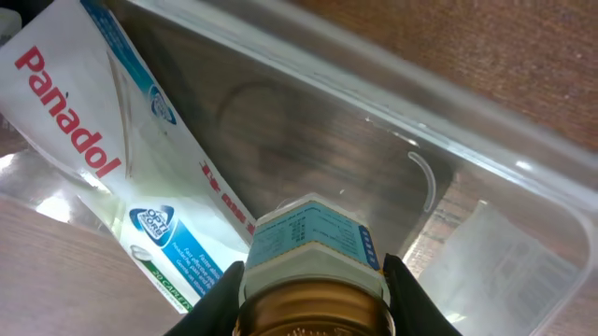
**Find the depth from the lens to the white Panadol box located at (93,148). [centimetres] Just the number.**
10.8

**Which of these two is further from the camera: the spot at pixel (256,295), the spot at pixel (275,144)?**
spot at pixel (275,144)

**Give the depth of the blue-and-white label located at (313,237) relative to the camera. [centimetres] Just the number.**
8.3

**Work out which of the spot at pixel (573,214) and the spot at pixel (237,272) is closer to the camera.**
spot at pixel (237,272)

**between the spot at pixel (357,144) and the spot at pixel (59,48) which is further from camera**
spot at pixel (357,144)

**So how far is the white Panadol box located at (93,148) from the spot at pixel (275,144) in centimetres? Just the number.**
7.2

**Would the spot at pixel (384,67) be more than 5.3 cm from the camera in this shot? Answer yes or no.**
yes

